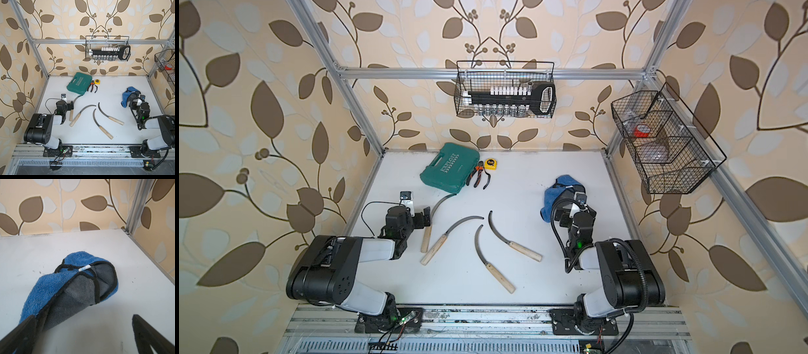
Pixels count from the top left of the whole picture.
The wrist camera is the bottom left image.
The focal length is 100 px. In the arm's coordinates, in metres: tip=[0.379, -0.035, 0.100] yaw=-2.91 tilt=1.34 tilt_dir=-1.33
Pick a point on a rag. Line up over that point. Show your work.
Rag: pixel (61, 285)
Going straight down, the gripper lands at: (84, 347)
Offset right in the image ≈ -0.042 m
Offset up in the image ≈ 0.076 m
Image right, in the arm's axes = (cos(yaw), sin(yaw)) = (cos(-2.91), sin(-2.91)) = (-0.973, -0.230)
Image up, in the arm's axes = (-sin(yaw), cos(yaw)) = (0.230, -0.973)
Move = offset right × image right + offset up × image up = -0.042 × (-0.973, -0.230) + 0.076 × (0.230, -0.973) = (0.058, -0.064) m
New position = tip + move = (0.379, -0.035) + (0.058, -0.064) = (0.437, -0.099) m
Length of the move = √(0.058² + (-0.064)²) = 0.086 m
Lined up already (within 0.02 m)? 0.086 ≥ 0.02, so no
